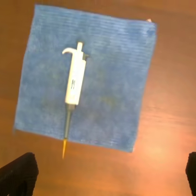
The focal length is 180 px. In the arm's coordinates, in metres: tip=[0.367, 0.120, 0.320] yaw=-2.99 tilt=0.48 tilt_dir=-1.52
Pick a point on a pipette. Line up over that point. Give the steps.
Pipette: pixel (75, 81)
Spot straight below the gripper: (109, 115)
Error right in the picture: about -0.077 m
Error up in the picture: about 0.077 m
Picture right, in the arm's axes = (cos(yaw), sin(yaw)) = (cos(-2.99), sin(-2.99)) = (-0.989, -0.151)
Picture up, in the arm's axes = (-sin(yaw), cos(yaw)) = (0.151, -0.989)
Move = error right * picture right + error up * picture up = -0.077 * (-0.989, -0.151) + 0.077 * (0.151, -0.989) = (0.088, -0.065) m
Target = tip + move = (0.367, 0.120) + (0.088, -0.065) = (0.455, 0.055) m
Distance to move = sqrt(0.088^2 + (-0.065)^2) = 0.109 m
Lined up to begin with (within 0.02 m)? 0.109 >= 0.02, so no
